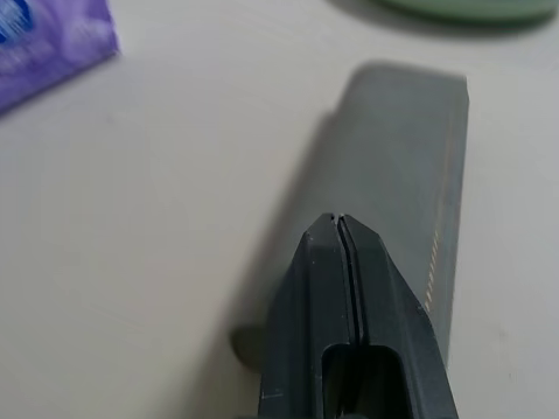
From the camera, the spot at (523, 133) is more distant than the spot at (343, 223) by 11.8 cm.
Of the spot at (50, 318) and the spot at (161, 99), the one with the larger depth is the spot at (161, 99).
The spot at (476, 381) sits 13.9 cm from the camera.
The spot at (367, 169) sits 16.1 cm from the camera.
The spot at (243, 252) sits 17.3 cm from the camera.
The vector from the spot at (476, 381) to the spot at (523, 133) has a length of 14.5 cm.
